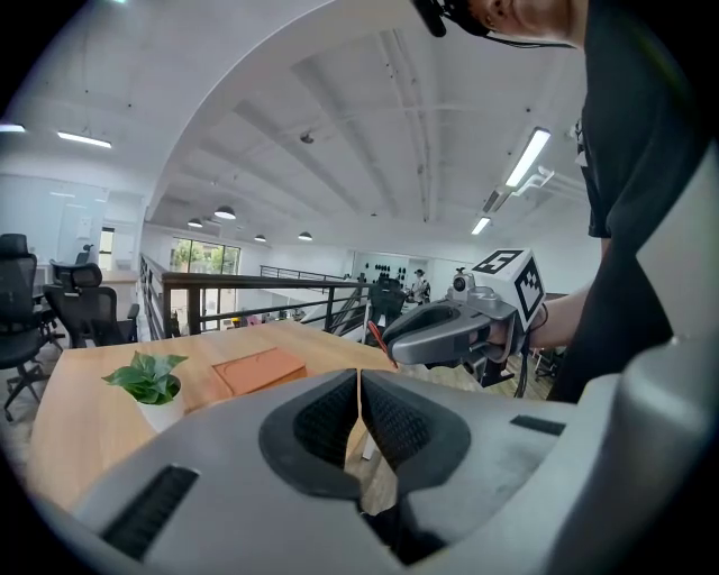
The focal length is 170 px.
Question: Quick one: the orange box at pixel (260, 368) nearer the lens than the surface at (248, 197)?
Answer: yes

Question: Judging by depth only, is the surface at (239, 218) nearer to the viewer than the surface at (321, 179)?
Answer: no

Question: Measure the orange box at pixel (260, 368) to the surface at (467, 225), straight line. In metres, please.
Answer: 6.31 metres

